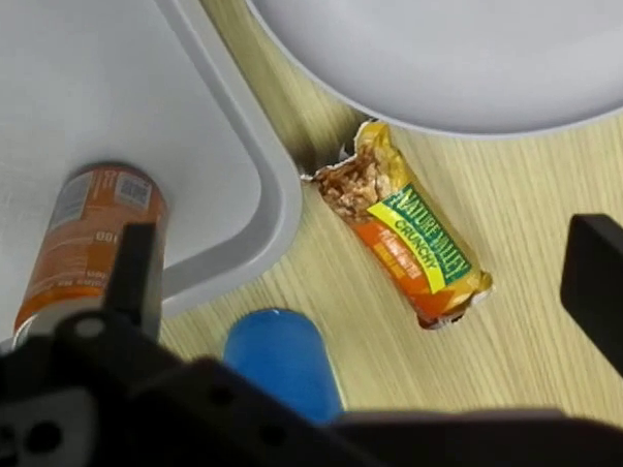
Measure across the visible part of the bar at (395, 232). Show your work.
True span ≈ 3.8 cm
Opposite edges: (371, 251), (433, 205)
Span in the image = √((433 − 371)² + (251 − 205)²) = 77 px
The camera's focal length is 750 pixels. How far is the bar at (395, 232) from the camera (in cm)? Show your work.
Distance from the camera = focal length × true span / span in the image = 750 × 3.8 / 77 = 37.0 cm
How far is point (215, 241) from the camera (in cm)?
40.0
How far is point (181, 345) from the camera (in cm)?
44.2
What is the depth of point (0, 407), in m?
0.099
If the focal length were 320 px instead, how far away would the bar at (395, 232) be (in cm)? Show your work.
Distance from the camera = focal length × true span / span in the image = 320 × 3.8 / 77 = 15.8 cm
